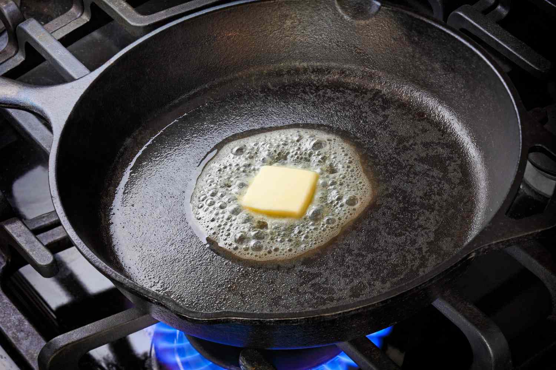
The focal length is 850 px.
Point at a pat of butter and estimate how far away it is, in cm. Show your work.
Pixel: (281, 191)
Endpoints: (241, 199), (315, 185)
Apparent span = √((315 - 241)² + (199 - 185)²) = 75 px
Actual span ≈ 4.6 cm
Depth = focal length · actual span / apparent span = 850 · 4.6 / 75 = 52.1 cm
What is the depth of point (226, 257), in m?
0.50
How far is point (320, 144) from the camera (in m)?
0.55
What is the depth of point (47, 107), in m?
0.50
